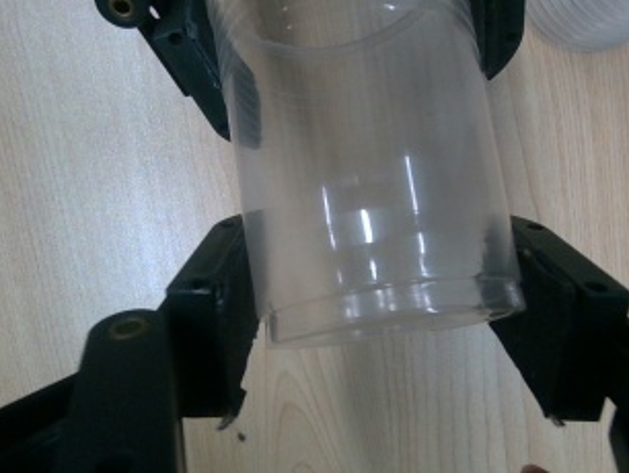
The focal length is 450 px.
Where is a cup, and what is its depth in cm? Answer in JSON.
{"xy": [377, 214], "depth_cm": 7.5}
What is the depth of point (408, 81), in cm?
7.7
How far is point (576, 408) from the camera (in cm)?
7.6
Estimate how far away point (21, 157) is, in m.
0.18
